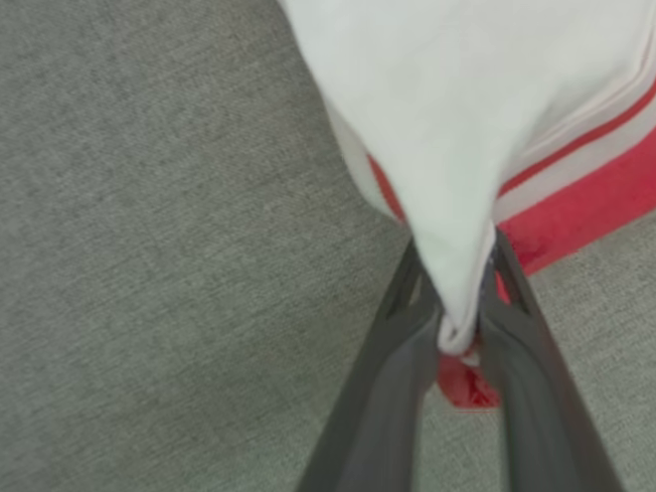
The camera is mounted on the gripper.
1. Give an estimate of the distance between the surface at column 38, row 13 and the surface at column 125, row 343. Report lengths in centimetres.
About 8.7 cm.
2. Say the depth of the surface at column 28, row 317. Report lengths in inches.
About 5.7 in.
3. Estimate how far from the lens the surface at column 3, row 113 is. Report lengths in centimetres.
About 13.9 cm.
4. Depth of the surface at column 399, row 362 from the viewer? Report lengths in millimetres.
About 73 mm.
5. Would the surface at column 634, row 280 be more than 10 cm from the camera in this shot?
Yes.
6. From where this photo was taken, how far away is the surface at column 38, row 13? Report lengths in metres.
About 0.135 m.
